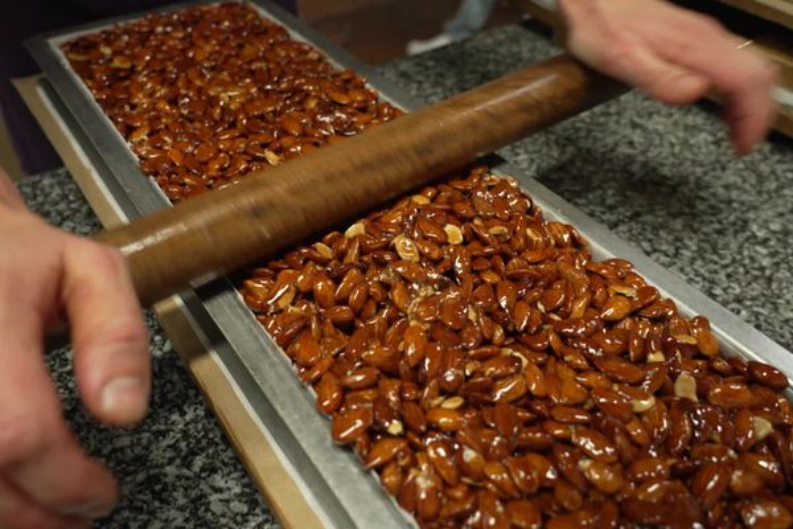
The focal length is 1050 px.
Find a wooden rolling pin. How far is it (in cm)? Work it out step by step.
Location: (346, 179)
Edges: (132, 266), (600, 76)
Apparent size = sqrt((600 - 132)^2 + (266 - 76)^2) = 505 px
Actual size ≈ 35.0 cm
Depth = focal length * actual size / apparent size = 1050 * 35.0 / 505 = 72.8 cm
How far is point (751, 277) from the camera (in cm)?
85.6
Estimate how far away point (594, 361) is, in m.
0.661
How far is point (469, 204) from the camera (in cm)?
76.5
